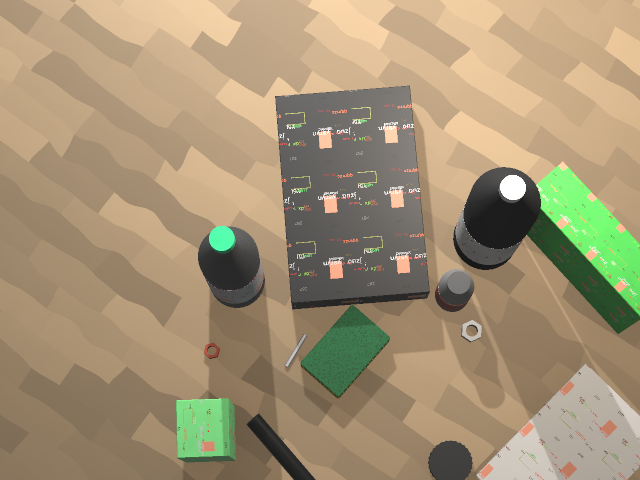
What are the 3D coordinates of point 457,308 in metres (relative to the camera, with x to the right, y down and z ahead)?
(0.185, 0.092, 1.980)

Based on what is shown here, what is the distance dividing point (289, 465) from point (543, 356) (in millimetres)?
378

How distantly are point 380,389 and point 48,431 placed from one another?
0.451 meters

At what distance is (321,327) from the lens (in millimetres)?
2007

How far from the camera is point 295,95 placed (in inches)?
79.13

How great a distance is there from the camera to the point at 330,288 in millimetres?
1959

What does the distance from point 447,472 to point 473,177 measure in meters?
0.408

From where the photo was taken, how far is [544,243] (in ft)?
6.507

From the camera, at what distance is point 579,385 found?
1.975 metres

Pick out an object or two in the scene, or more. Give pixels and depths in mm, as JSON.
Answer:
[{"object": "box", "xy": [351, 197], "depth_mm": 1982}, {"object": "sponge", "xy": [345, 351], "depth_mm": 1970}]

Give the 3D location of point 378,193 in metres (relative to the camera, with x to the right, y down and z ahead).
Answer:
(0.079, -0.063, 1.983)

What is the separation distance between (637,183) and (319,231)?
452 millimetres

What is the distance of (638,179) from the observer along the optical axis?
2.044m

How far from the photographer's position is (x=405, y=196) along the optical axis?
6.503 ft

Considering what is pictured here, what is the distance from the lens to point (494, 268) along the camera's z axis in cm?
201.9
